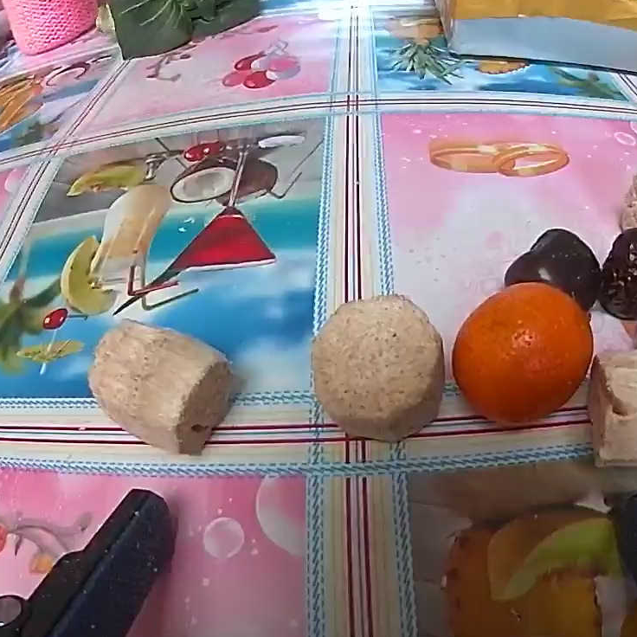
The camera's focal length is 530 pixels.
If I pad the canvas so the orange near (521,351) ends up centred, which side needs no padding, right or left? left
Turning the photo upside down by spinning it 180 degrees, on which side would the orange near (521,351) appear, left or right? left
